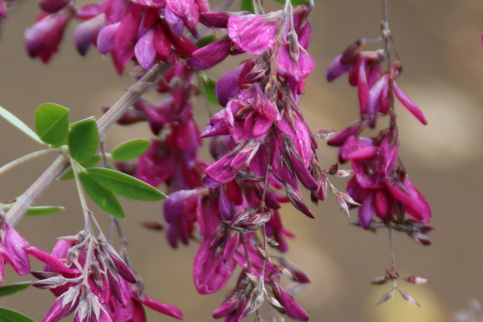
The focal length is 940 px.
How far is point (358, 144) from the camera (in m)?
0.277
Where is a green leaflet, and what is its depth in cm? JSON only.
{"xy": [123, 184], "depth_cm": 26.6}
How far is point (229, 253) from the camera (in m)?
0.254
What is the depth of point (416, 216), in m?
0.274
